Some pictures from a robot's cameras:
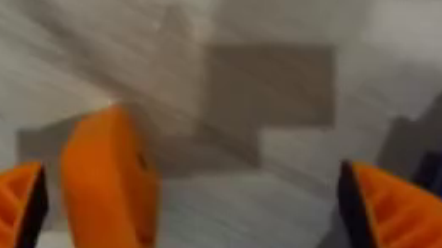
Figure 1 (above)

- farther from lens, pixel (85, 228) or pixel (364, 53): pixel (364, 53)
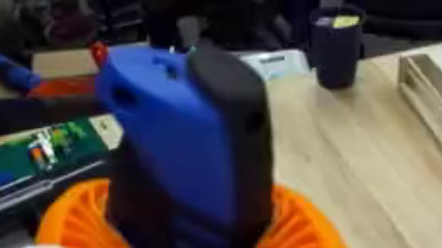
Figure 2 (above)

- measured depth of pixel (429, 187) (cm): 73
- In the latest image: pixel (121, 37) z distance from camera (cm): 290
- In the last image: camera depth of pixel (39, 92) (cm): 117
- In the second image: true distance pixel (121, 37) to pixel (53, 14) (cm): 43
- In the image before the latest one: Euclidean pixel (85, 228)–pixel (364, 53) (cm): 14
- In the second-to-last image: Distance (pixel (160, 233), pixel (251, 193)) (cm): 4
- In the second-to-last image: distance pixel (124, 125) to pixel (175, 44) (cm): 4
